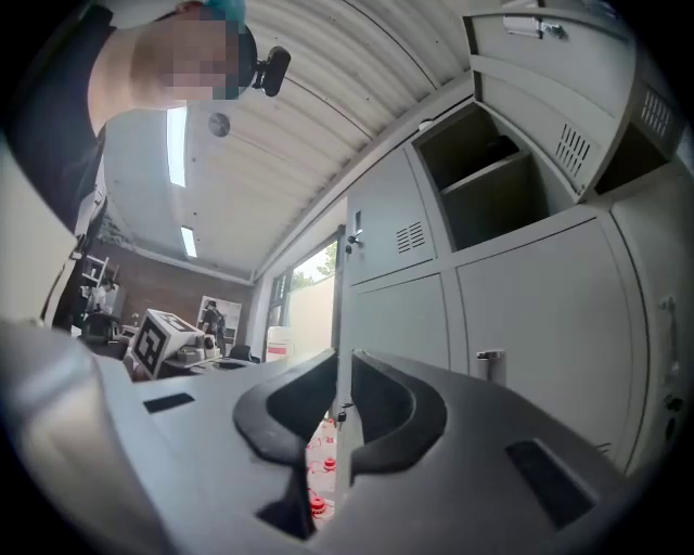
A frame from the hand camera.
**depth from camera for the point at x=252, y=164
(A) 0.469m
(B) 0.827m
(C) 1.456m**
C

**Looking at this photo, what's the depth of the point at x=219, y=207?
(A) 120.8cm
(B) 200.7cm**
B

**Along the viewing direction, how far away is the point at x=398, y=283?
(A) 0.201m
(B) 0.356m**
B

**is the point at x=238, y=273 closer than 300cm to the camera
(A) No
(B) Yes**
A

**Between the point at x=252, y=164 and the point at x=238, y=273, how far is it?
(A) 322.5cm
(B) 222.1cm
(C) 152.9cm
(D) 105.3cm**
A

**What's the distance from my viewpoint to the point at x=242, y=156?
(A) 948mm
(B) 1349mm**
B

